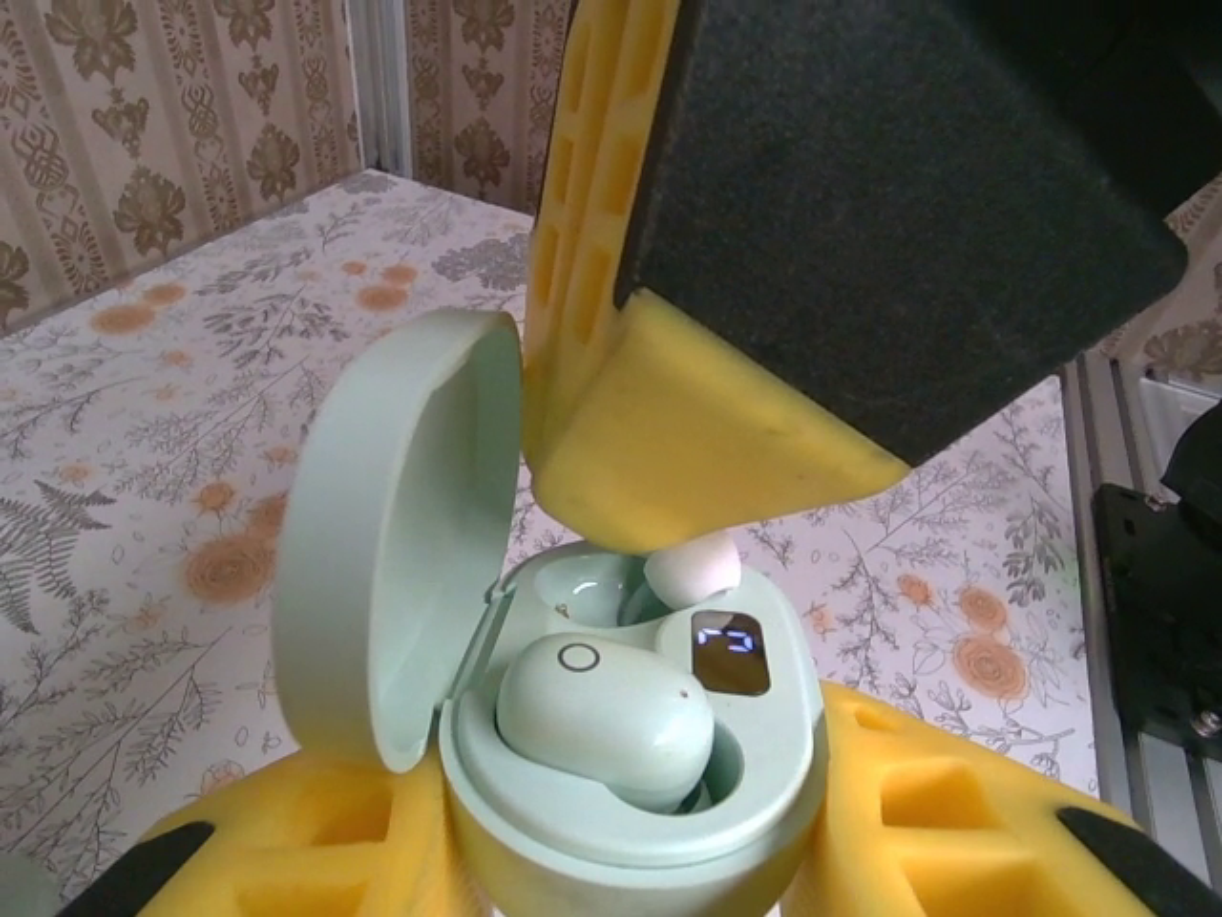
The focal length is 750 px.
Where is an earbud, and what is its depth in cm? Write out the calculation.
Location: (604, 711)
Edges: (509, 670), (708, 757)
Size in the image = √((708 − 509)² + (757 − 670)²) = 217 px
Physical size ≈ 2.2 cm
Distance from the camera = focal length × physical size ÷ size in the image = 750 × 2.2 ÷ 217 = 7.6 cm
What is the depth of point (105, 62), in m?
0.54
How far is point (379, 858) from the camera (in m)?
0.06
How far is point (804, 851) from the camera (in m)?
0.07
